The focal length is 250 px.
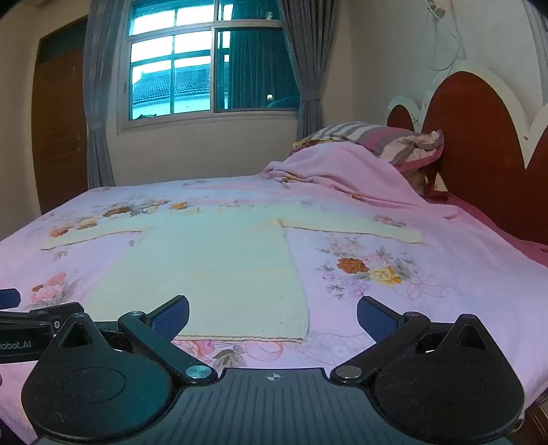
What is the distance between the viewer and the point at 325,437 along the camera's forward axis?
0.119 feet

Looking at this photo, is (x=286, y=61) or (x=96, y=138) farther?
(x=286, y=61)

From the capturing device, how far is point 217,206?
0.811 meters

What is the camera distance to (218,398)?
0.153ft

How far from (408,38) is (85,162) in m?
2.659

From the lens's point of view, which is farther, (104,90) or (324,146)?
(104,90)

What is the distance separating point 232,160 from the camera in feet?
6.629

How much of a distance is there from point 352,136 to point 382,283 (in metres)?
0.805

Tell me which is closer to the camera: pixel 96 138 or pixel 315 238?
pixel 315 238

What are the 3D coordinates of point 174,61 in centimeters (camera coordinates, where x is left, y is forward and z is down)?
(89.0, 171.7, -154.9)

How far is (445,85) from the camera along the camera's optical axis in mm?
775

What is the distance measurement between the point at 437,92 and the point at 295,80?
125.7cm

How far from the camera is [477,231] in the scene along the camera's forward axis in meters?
0.593

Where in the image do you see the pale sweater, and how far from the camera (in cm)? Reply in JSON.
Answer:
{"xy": [212, 267], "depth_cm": 45.0}

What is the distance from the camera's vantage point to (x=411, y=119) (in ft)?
3.610

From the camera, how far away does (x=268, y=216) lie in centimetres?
70.1

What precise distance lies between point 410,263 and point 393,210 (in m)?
0.377

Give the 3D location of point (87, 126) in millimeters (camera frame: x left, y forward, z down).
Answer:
(1613, 1589, -956)
